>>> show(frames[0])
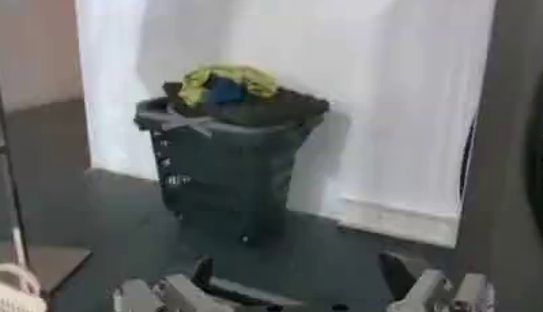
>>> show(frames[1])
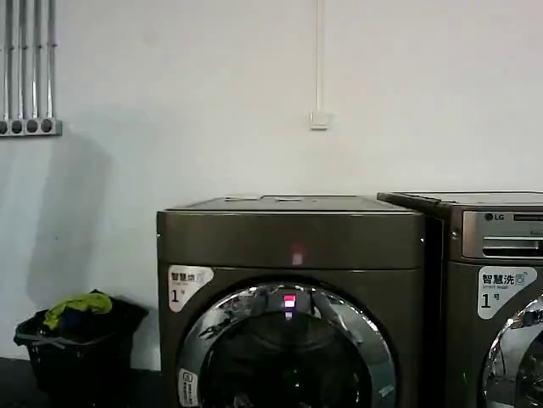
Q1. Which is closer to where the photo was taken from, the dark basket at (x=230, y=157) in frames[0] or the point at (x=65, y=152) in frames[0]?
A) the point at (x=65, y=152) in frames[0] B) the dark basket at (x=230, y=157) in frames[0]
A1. B) the dark basket at (x=230, y=157) in frames[0]

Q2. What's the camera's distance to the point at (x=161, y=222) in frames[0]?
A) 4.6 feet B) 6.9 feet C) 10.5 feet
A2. A) 4.6 feet

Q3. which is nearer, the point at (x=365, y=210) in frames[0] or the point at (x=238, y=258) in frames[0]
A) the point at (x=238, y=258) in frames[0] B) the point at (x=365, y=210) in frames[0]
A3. A) the point at (x=238, y=258) in frames[0]

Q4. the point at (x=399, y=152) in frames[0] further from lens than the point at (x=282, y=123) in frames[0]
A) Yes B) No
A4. A) Yes

